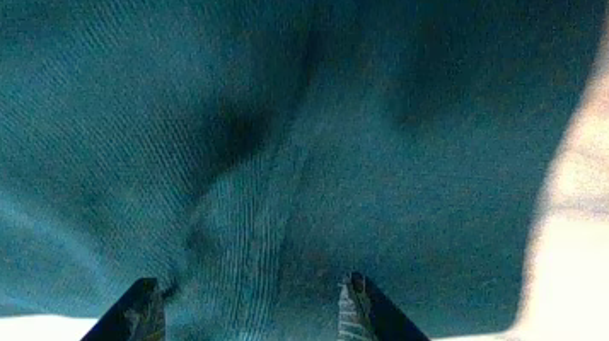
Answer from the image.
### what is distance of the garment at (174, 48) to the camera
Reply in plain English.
The distance between the camera and the garment at (174, 48) comes out to 13.6 cm.

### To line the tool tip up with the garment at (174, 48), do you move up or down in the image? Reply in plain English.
For pointing at the garment at (174, 48), the required shift in the wrist image is up.

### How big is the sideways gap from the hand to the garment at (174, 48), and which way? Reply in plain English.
The sideways correction needed to align the end effector with the garment at (174, 48) is 1.8 cm left.

